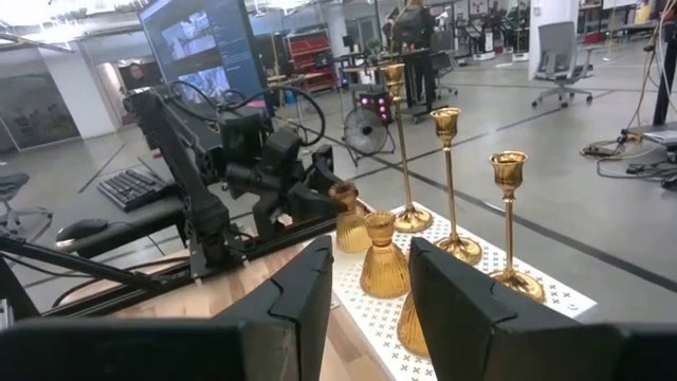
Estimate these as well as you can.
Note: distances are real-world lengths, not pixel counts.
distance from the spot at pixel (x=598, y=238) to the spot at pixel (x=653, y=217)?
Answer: 43 cm.
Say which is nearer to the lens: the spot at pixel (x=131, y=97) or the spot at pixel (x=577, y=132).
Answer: The spot at pixel (x=131, y=97).
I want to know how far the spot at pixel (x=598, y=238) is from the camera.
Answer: 196 cm.
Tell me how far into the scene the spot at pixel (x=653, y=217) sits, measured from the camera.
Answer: 205 cm.
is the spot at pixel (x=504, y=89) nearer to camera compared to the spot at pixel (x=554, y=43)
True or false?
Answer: False.
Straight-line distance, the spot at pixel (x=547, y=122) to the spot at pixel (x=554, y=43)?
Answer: 132 cm.
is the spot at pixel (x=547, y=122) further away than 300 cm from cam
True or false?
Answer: True.
